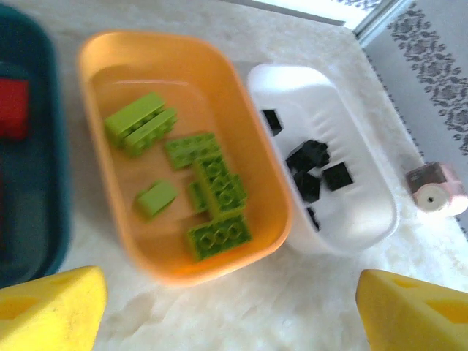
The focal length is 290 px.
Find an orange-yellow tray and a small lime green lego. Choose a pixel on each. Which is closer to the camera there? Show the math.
Orange-yellow tray: at (124, 65), depth ≈ 30.8 cm
Small lime green lego: at (155, 199), depth ≈ 25.7 cm
Comparison: 25.7 < 30.8
Closer: small lime green lego
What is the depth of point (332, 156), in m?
0.426
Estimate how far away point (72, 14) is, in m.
0.337
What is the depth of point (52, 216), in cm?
23.7
